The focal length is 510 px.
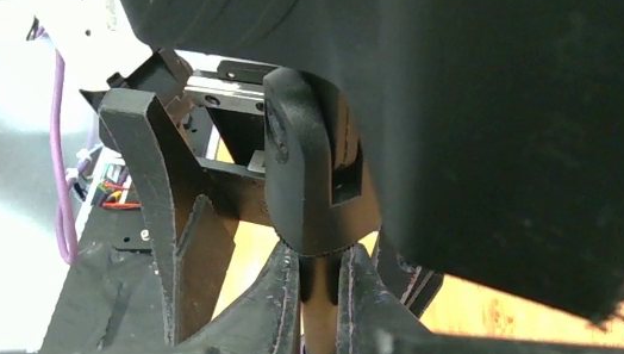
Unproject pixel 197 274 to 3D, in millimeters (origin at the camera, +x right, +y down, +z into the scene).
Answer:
(-48, 41, 215)

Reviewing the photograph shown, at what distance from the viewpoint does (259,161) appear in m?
0.213

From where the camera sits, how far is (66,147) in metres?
0.587

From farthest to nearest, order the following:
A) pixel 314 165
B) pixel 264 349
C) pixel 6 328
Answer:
1. pixel 6 328
2. pixel 314 165
3. pixel 264 349

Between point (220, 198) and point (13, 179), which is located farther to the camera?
point (13, 179)

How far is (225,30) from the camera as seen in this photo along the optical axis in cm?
8.2

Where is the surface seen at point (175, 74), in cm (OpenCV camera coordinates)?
(-11.5, -8.6, 43.7)

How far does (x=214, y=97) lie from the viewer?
7.38 inches

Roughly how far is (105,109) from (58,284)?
0.361 meters

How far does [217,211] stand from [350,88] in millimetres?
157

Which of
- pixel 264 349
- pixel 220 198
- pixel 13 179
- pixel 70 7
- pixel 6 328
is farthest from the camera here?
pixel 13 179

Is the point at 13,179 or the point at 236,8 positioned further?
the point at 13,179

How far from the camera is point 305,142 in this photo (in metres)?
0.094

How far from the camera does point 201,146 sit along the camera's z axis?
56.7 cm

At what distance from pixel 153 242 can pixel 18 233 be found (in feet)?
1.279

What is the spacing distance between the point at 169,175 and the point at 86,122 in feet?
1.569

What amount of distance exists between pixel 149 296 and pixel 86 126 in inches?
9.94

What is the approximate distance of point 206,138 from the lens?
572 millimetres

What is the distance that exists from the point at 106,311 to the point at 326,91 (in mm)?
424

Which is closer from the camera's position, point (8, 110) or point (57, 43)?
point (57, 43)

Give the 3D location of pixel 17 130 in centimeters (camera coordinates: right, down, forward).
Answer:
(-35.0, -5.5, 61.1)

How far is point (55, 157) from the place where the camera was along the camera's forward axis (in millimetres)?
440

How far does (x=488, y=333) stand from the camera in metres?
0.411
